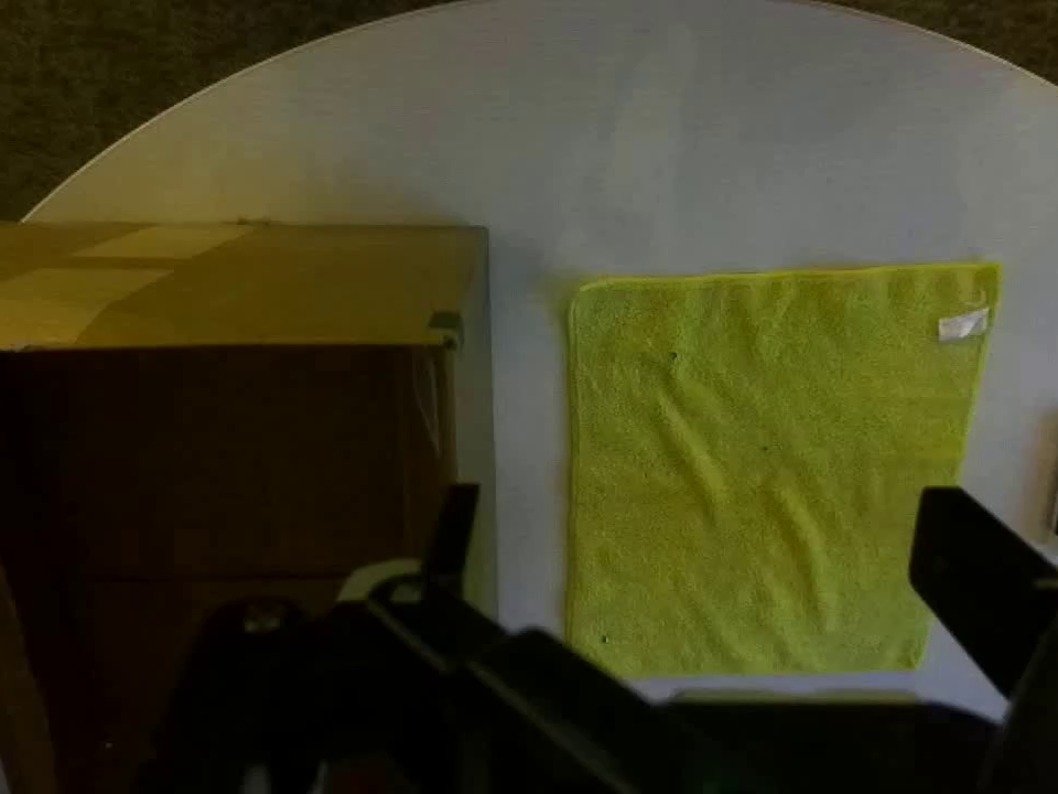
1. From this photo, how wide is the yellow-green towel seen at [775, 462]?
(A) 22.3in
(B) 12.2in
(B) 12.2in
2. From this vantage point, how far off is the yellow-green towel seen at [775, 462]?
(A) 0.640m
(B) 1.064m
(A) 0.640m
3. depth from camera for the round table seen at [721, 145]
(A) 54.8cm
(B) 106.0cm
(A) 54.8cm
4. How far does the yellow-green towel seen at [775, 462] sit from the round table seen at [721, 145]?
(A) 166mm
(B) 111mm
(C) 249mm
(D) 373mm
(C) 249mm
